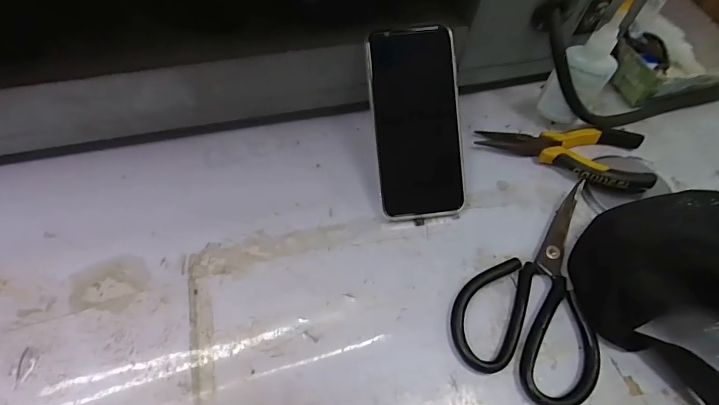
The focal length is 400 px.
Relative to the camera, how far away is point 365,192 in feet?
1.215

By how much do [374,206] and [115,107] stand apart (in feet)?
0.791

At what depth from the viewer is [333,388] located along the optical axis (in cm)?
28.4

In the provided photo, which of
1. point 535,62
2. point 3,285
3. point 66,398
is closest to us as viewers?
point 66,398

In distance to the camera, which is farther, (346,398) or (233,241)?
(233,241)

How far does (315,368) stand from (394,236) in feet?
0.411

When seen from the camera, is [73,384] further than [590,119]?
No

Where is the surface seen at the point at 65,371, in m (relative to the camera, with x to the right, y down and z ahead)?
(-0.210, 0.121, 0.278)

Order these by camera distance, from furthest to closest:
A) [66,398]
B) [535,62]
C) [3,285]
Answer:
[535,62] > [3,285] > [66,398]

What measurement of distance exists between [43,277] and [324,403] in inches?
9.69

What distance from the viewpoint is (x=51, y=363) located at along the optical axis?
28.0 cm

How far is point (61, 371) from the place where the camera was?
0.278m

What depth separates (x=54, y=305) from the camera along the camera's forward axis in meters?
0.302

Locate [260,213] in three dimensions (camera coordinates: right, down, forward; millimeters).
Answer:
(-90, 10, 356)

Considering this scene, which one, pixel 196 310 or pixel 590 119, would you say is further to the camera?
pixel 590 119

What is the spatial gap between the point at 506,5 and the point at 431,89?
4.31 inches

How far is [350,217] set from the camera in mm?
359

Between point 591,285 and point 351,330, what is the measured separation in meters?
0.186

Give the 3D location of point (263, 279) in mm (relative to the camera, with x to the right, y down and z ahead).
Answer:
(-79, 63, 325)

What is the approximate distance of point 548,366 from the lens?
0.990ft

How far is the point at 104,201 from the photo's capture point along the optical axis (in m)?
0.353

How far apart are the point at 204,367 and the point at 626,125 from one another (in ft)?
1.554

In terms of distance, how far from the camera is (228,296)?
1.033 feet
